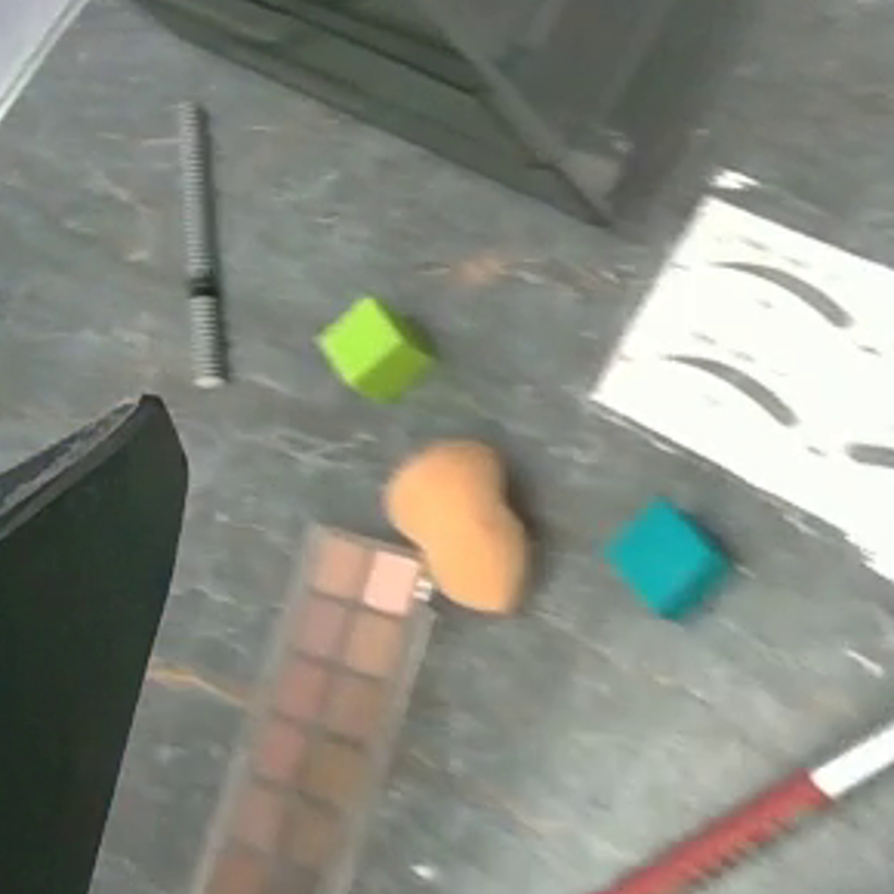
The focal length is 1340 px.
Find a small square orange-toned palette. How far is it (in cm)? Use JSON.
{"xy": [315, 750], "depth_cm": 43.3}
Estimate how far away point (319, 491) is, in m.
0.474
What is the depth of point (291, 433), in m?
0.488
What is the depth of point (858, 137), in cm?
44.8
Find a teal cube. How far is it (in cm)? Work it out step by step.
Location: (667, 559)
Edges: (632, 524), (704, 596)
Size in the image = sqrt((704 - 632)^2 + (596 - 524)^2) = 102 px
True size: about 3.0 cm
Depth = focal length * true size / size in the image = 1340 * 3.0 / 102 = 39.4 cm
